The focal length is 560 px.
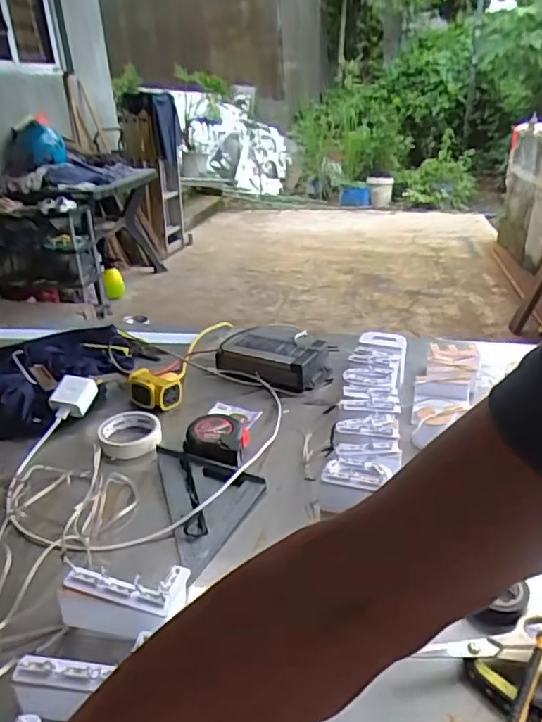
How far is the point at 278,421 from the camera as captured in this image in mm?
886

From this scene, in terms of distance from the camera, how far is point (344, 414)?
82.6 centimetres

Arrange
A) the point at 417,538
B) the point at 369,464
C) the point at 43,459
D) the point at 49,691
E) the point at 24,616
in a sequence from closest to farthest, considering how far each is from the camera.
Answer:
the point at 417,538 < the point at 49,691 < the point at 24,616 < the point at 369,464 < the point at 43,459

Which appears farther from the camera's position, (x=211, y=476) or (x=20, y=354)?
(x=20, y=354)

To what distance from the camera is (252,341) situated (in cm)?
104.5

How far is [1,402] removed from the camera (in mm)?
850

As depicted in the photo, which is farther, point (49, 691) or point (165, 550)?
point (165, 550)

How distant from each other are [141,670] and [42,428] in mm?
683

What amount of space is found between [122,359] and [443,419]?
0.59m

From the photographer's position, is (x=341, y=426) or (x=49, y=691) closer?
(x=49, y=691)

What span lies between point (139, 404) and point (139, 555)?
1.045ft

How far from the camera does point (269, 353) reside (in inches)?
39.29

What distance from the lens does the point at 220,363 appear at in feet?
3.37

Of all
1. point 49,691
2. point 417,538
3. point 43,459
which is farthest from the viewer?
point 43,459

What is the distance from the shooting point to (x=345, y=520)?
0.870ft

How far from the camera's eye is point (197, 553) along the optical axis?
63.9cm

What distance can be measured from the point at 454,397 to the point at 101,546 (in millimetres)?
568

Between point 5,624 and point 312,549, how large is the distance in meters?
0.44

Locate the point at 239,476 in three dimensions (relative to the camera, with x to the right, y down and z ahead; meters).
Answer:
(-0.042, 0.154, 0.743)

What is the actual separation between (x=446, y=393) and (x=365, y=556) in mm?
688

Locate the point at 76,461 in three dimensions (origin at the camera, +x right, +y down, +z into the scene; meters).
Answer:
(-0.275, 0.143, 0.793)

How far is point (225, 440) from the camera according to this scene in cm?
78.8

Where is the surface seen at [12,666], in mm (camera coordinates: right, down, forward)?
(-216, 254, 467)
